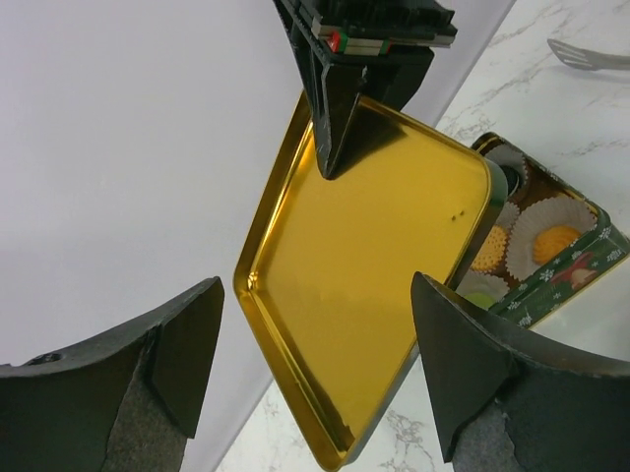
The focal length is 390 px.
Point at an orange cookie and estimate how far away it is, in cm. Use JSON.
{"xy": [556, 238], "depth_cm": 32.1}
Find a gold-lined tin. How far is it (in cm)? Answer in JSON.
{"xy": [336, 248], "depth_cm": 23.7}
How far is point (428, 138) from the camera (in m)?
0.180
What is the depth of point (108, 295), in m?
0.509
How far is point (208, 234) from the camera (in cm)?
53.0
